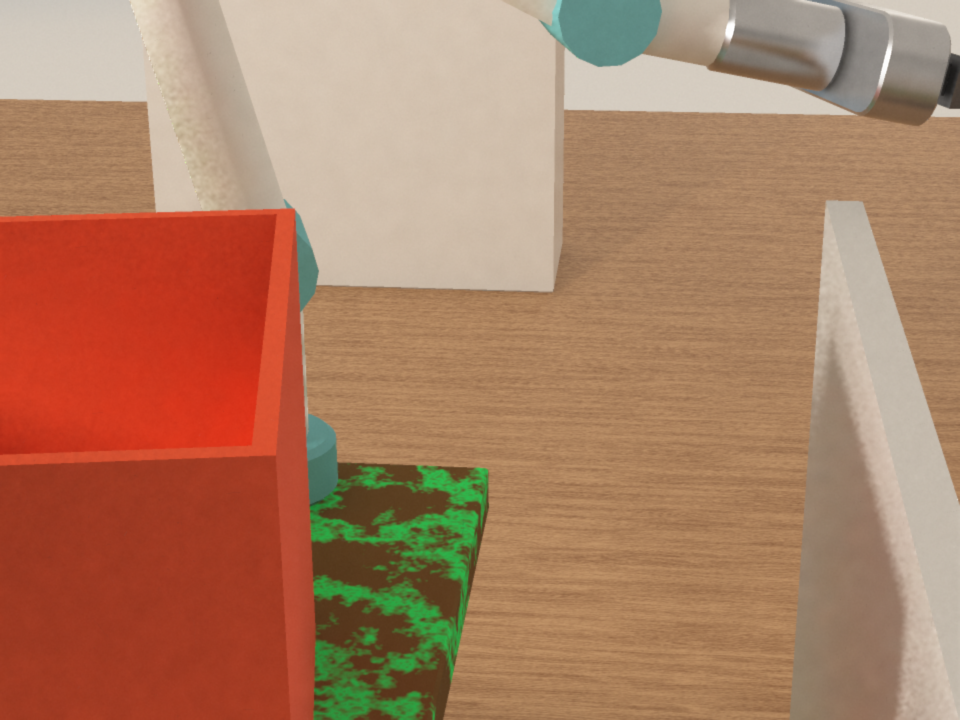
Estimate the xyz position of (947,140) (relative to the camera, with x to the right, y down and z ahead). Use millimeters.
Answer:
(1245, -584, 4734)

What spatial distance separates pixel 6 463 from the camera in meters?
0.56

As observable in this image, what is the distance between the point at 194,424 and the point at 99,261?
0.294 ft

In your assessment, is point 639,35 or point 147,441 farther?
point 639,35

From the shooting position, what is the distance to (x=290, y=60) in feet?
11.60

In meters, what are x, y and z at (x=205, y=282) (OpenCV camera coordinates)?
(-0.124, -0.035, 0.804)

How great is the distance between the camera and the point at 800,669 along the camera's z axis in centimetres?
104.8

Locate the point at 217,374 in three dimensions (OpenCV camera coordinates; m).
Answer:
(-0.121, 0.007, 0.821)

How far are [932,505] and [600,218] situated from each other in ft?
11.51

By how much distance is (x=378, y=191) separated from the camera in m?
3.62

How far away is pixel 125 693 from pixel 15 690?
0.04 meters

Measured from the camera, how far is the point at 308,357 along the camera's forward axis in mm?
3353

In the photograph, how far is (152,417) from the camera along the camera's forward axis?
32.57 inches

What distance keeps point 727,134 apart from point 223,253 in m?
4.12

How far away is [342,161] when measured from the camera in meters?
3.60

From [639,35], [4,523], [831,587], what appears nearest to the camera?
[4,523]

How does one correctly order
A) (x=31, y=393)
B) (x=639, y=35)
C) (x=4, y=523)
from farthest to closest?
(x=639, y=35), (x=31, y=393), (x=4, y=523)

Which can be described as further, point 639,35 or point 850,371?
point 639,35

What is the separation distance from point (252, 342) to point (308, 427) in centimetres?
21.2

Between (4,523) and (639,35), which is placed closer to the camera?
(4,523)

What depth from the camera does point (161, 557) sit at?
573 millimetres

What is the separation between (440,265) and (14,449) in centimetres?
285.3

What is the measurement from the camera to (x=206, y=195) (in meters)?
0.95
